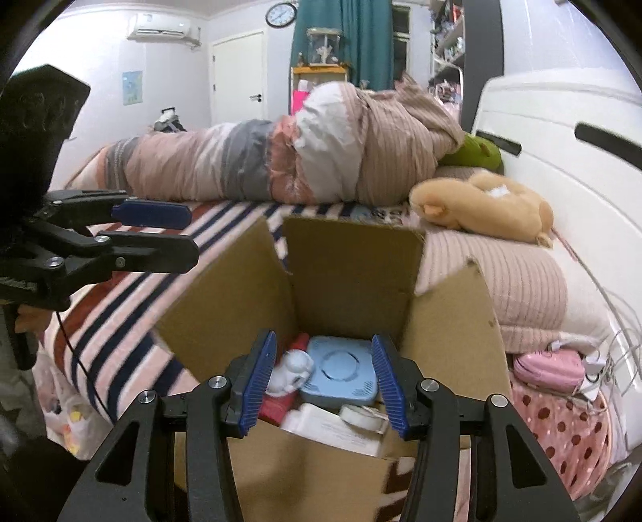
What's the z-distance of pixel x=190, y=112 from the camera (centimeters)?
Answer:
I'd estimate 238.8 centimeters.
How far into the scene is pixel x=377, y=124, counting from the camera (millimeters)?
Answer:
It's 516 millimeters away.
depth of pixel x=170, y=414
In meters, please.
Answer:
Around 0.062 meters.
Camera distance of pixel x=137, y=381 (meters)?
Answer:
Estimated at 0.242 meters.
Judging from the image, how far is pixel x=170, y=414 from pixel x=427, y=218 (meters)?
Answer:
Just about 0.466 meters.
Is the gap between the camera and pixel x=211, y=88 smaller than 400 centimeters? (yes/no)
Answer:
yes
